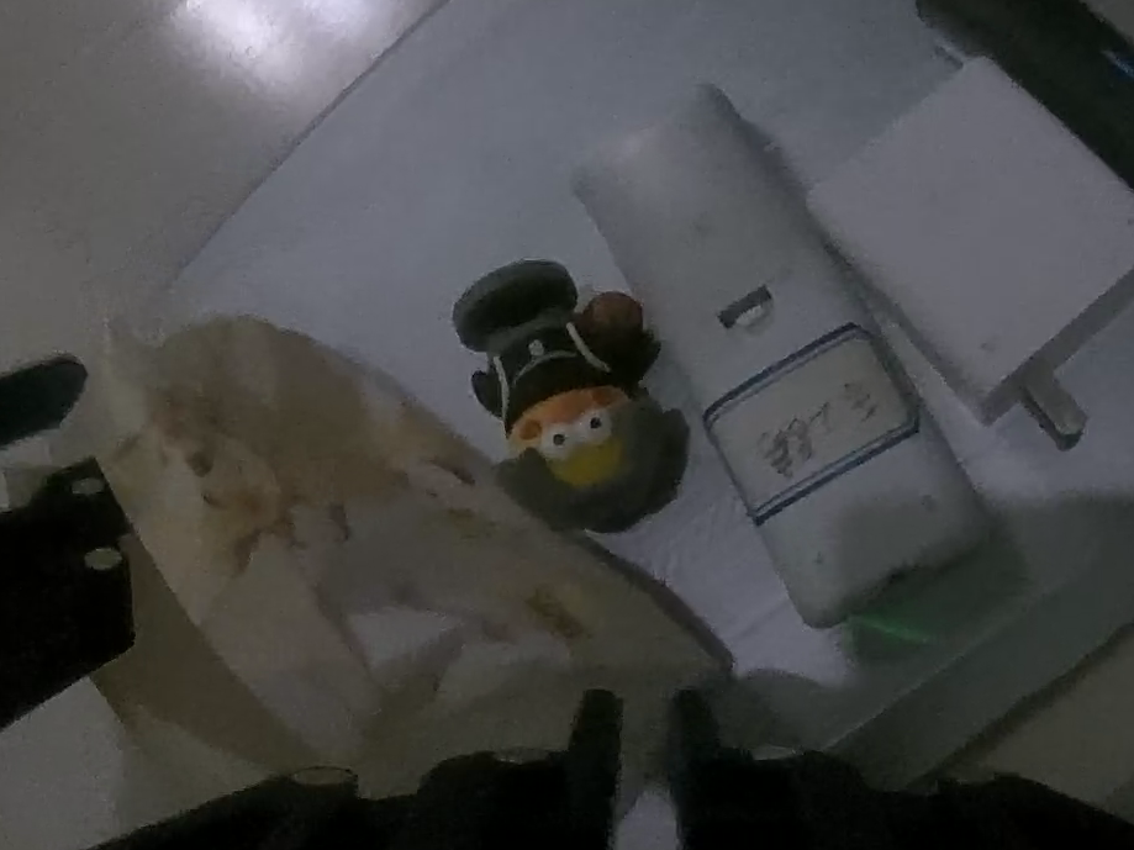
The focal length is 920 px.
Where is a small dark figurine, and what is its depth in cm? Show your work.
Pixel: (592, 452)
Edges: (536, 262), (616, 530)
Apparent size = √((616 - 536)² + (530 - 262)²) = 280 px
Real size ≈ 7.4 cm
Depth = focal length · real size / apparent size = 920 · 7.4 / 280 = 24.3 cm
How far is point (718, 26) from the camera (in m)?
0.255
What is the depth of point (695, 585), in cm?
24.6
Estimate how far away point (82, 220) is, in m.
0.355
